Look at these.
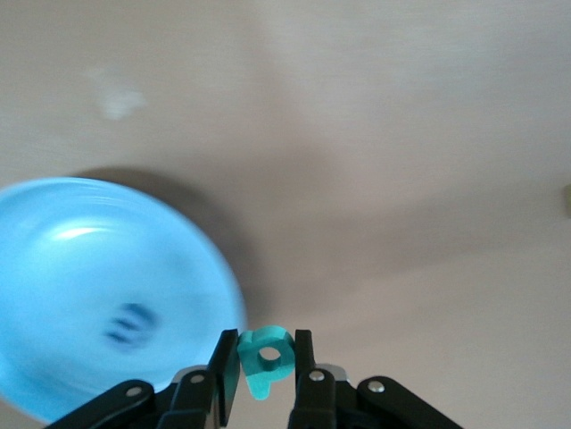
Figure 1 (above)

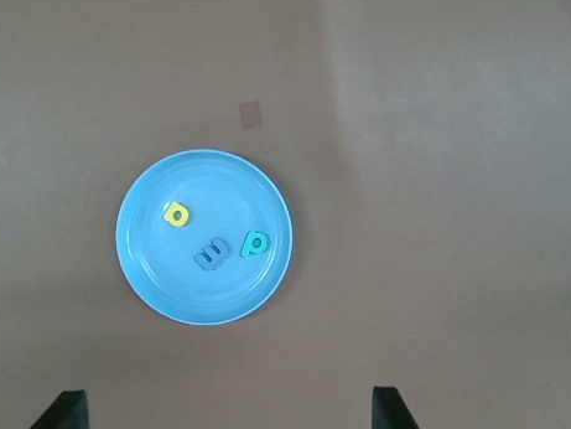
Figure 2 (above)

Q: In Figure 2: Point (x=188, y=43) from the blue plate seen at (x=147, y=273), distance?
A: 267 millimeters
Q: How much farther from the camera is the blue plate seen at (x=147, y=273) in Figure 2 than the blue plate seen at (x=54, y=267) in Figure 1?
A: 308 millimeters
